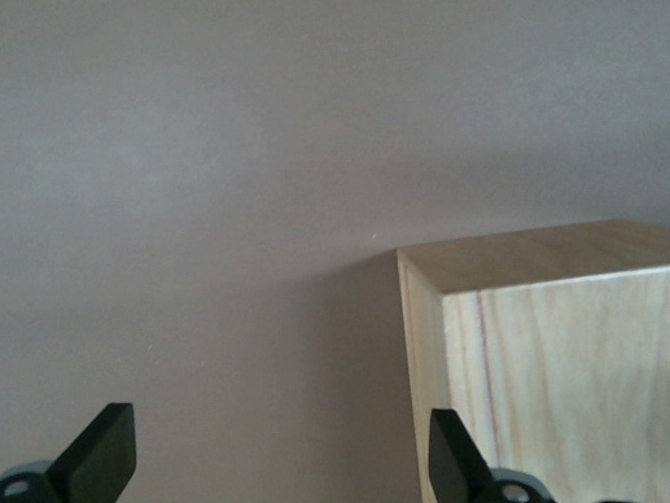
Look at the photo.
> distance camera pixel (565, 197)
Around 59.1cm.
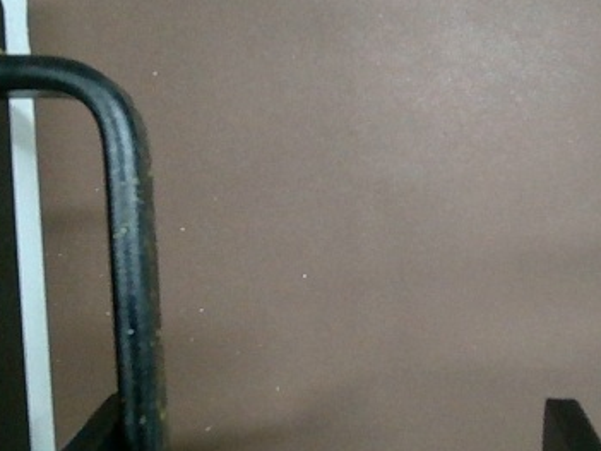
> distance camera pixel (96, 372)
Around 29.5cm.
